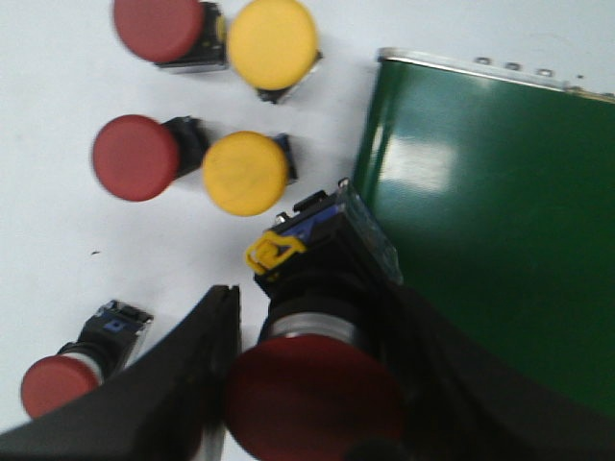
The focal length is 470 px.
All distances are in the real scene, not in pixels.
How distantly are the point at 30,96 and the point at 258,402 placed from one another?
0.854ft

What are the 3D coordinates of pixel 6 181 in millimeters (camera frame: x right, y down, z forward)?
(-183, -17, 288)

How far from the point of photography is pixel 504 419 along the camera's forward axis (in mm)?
64

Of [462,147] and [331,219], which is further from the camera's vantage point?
[462,147]

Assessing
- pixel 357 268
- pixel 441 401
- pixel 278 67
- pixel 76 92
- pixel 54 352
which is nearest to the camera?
pixel 441 401

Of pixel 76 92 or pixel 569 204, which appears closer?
pixel 569 204

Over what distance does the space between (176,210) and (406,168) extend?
149mm

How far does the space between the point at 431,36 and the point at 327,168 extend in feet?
0.313

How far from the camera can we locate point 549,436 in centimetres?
6.0

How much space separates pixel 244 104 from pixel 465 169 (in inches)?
5.27

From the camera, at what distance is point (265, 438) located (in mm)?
102

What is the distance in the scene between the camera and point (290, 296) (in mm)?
123

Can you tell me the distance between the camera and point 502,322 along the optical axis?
22.2 centimetres

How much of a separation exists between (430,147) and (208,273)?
0.524ft

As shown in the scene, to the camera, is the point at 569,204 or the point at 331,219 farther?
the point at 569,204

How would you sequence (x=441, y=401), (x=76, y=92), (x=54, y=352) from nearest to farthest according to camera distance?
1. (x=441, y=401)
2. (x=76, y=92)
3. (x=54, y=352)

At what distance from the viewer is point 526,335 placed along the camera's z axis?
222mm

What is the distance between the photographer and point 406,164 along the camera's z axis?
21.1 cm

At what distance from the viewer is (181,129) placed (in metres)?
0.245

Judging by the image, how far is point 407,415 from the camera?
10.2 centimetres

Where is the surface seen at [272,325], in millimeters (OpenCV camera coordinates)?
(-8, 26, 107)

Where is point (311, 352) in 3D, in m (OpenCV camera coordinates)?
(0.001, 0.029, 0.096)

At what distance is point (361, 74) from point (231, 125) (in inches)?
3.23
